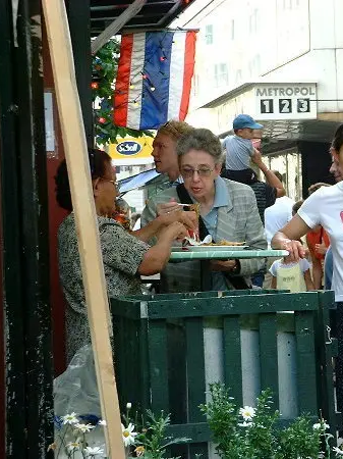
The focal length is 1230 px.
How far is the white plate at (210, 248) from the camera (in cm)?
564.1
